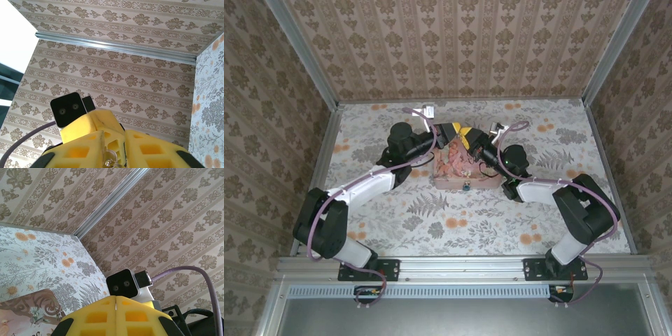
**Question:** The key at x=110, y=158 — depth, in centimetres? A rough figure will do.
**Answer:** The key at x=110, y=158 sits 10 centimetres from the camera.

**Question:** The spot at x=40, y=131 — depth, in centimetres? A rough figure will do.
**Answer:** The spot at x=40, y=131 sits 73 centimetres from the camera.

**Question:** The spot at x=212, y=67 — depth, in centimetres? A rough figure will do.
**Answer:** The spot at x=212, y=67 sits 50 centimetres from the camera.

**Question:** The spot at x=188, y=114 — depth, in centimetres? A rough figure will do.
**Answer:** The spot at x=188, y=114 sits 67 centimetres from the camera.

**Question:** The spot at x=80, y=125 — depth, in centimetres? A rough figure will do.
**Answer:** The spot at x=80, y=125 sits 10 centimetres from the camera.

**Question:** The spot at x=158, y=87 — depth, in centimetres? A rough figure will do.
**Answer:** The spot at x=158, y=87 sits 73 centimetres from the camera.

